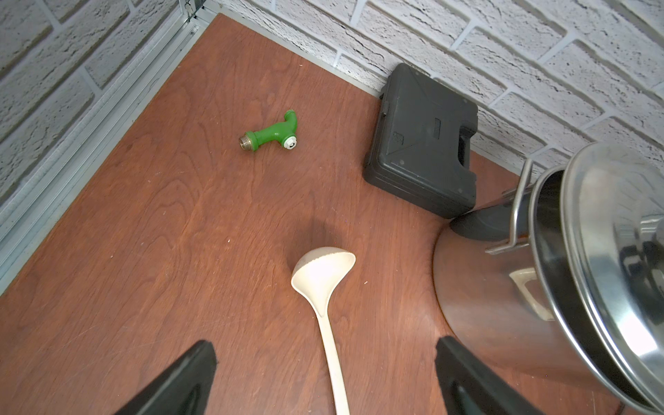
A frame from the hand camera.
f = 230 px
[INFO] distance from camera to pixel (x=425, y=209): 420 mm
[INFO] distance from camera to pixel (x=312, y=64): 455 mm
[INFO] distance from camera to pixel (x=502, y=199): 335 mm
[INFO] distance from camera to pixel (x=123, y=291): 267 mm
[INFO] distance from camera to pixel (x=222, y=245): 310 mm
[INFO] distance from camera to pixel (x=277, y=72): 424 mm
